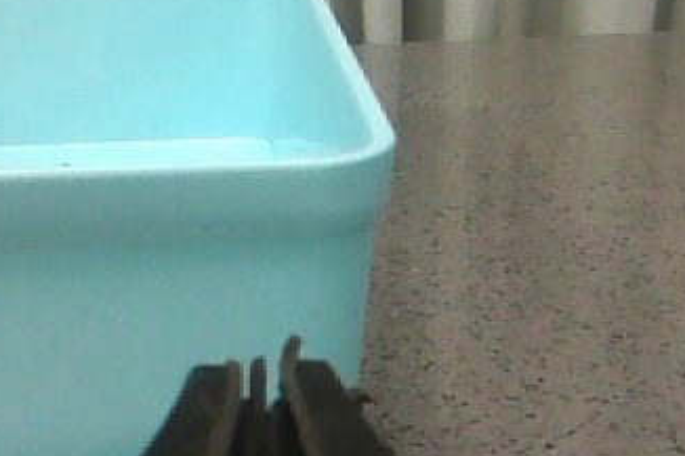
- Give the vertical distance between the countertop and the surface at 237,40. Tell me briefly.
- Its height is 2.1 inches.
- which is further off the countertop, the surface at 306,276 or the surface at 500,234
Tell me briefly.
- The surface at 306,276 is higher.
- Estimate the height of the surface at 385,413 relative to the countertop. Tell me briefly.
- It's 0.0 inches up.
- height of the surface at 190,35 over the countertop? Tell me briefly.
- Its height is 2.3 inches.
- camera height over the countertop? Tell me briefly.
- The camera is at 6.4 inches.
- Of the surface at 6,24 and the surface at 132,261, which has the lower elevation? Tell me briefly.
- The surface at 6,24 is lower.
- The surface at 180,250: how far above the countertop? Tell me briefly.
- Its height is 3.4 inches.
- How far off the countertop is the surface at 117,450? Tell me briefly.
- Its height is 1.7 inches.
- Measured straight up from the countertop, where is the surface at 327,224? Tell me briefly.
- Its height is 3.6 inches.
